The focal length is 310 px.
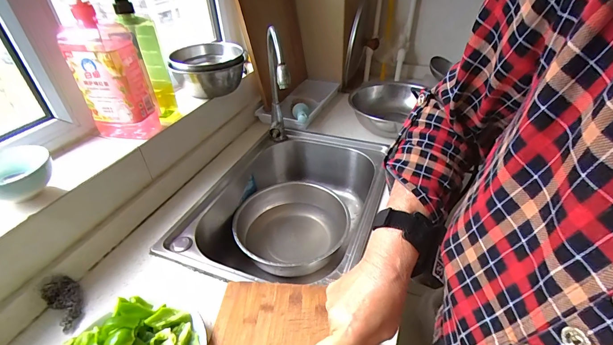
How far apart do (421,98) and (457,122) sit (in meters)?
0.069

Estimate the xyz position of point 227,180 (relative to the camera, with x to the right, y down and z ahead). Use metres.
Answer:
(-0.198, 0.021, 0.779)

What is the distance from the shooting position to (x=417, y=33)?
1.116m

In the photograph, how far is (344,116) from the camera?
3.275 ft

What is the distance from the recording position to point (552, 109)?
18.0 centimetres

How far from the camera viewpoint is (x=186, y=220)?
658 millimetres

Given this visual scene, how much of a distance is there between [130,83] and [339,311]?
56.5 cm

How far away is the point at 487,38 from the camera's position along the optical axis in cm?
26.3

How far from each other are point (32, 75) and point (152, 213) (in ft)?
1.095

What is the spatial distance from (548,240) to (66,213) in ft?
2.194

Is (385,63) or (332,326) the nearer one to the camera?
(332,326)

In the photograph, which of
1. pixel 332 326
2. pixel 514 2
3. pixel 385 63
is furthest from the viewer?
pixel 385 63

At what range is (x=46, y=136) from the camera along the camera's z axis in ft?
2.006

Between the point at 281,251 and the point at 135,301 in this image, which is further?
the point at 281,251

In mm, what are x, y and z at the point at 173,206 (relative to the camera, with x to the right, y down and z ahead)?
(-299, 77, 699)

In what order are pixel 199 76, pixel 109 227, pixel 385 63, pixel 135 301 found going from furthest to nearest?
pixel 385 63 > pixel 199 76 > pixel 109 227 > pixel 135 301

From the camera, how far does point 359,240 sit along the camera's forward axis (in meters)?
0.592

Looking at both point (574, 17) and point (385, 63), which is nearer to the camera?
point (574, 17)

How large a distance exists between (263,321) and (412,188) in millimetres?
293

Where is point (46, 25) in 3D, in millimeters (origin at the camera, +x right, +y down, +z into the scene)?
(-491, -278, 587)

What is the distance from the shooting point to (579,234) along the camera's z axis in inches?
6.29

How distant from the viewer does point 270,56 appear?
0.739 meters

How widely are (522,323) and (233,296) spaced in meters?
0.399
